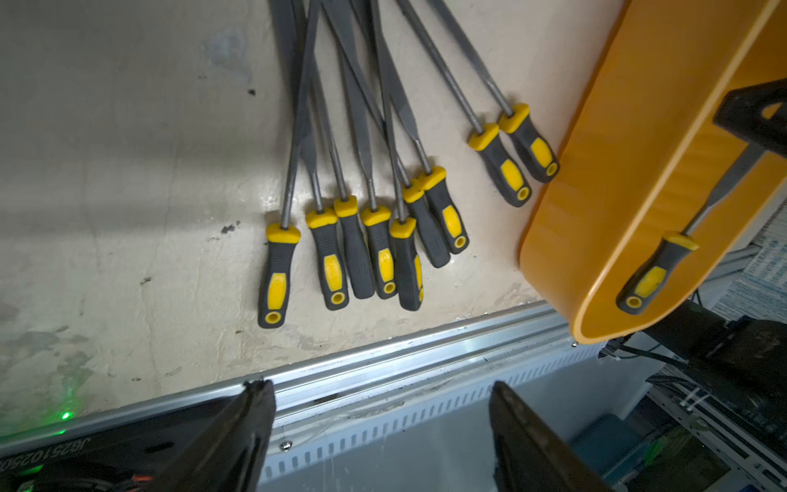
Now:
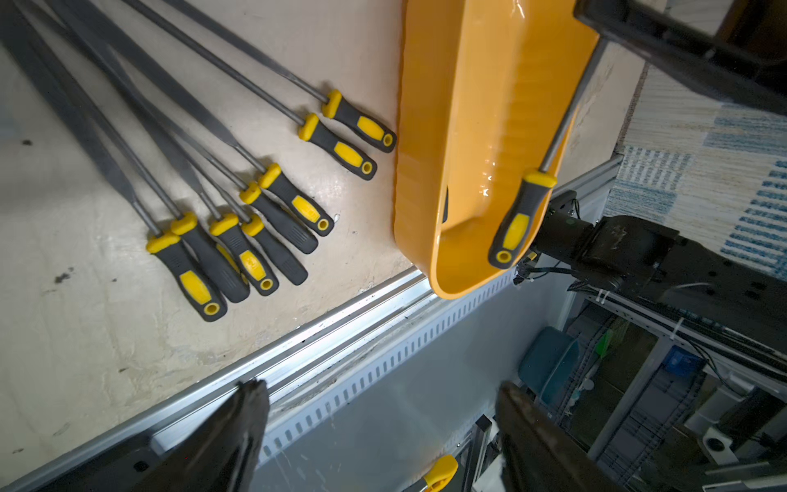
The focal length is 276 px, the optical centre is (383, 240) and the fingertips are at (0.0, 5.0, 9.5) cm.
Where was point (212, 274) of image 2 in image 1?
[352, 264]
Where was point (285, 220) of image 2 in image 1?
[431, 228]
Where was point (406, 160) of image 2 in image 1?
[564, 192]
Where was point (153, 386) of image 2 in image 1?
[255, 355]
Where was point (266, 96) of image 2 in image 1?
[460, 95]
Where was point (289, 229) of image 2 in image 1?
[432, 237]
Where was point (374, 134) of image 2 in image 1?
[542, 159]
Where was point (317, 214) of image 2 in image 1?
[459, 229]
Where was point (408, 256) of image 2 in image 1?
[538, 288]
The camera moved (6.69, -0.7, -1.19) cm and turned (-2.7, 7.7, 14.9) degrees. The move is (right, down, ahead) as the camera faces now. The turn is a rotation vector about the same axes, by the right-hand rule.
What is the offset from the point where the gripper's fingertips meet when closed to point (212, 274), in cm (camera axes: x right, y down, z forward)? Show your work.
In image 1: (352, 264)
Lens distortion: small
Without the rotation = (352, 264) rotated by (2.7, -7.7, -14.9) degrees = (320, 264)
Parallax in x = 320 − 212 = 108 px
Pixels from centre = 320 − 383 = -63 px
Depth = (focal length × move right − pixels from centre × move ahead) / parallax = (276 × 6.69 − (-63) × (-1.19)) / 108 = (1846.44 − 74.97) / 108 = 1771.47 / 108 = 16.4 cm
Right of the camera = (x − centre x) × depth / focal length = (212 − 383) × 16.4 / 276 = -10.2 cm
Down from the camera = (y − centre y) × depth / focal length = (274 − 240) × 16.4 / 276 = 2.0 cm
Offset = (right, down, depth) − fingertips = (-10.2, 2.0, 16.4) − (0.0, 5.0, 9.5) = (-10.2, -3.0, 6.9) cm
Between the fingers? no
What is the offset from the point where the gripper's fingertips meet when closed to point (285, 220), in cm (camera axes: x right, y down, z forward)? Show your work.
In image 1: (431, 228)
Lens distortion: small
Without the rotation = (431, 228) rotated by (2.7, -7.7, -14.9) degrees = (388, 208)
Parallax in x = 388 − 285 = 103 px
Pixels from centre = 388 − 383 = 5 px
Depth = (focal length × move right − pixels from centre × move ahead) / parallax = (276 × 6.69 − 5 × (-1.19)) / 103 = (1846.44 − (-5.95)) / 103 = 1852.39 / 103 = 18.0 cm
Right of the camera = (x − centre x) × depth / focal length = (285 − 383) × 18.0 / 276 = -6.4 cm
Down from the camera = (y − centre y) × depth / focal length = (220 − 240) × 18.0 / 276 = -1.3 cm
Offset = (right, down, depth) − fingertips = (-6.4, -1.3, 18.0) − (0.0, 5.0, 9.5) = (-6.4, -6.3, 8.5) cm
Between the fingers? no
